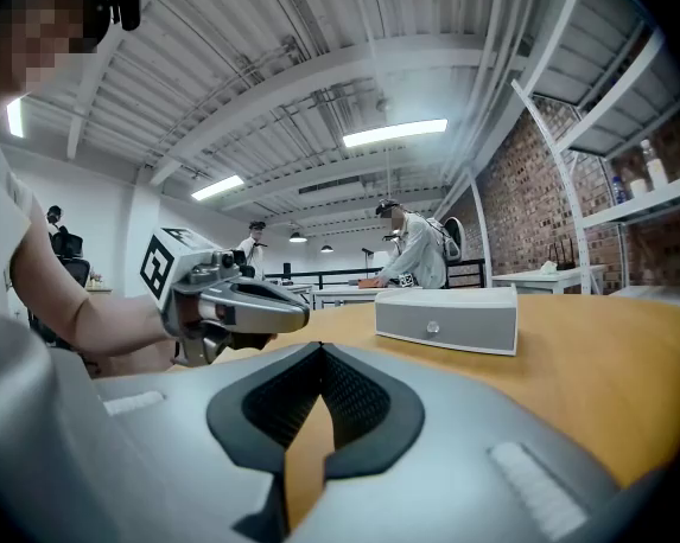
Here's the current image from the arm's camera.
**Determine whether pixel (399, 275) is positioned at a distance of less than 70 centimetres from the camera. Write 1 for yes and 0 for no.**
0

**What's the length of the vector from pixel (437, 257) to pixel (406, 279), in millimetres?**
275 millimetres

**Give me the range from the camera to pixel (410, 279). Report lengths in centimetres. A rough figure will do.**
123 centimetres

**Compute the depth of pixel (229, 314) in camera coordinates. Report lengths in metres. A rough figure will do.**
0.14 metres

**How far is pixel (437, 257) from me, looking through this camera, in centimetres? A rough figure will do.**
121 centimetres

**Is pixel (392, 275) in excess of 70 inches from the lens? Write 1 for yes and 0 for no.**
0

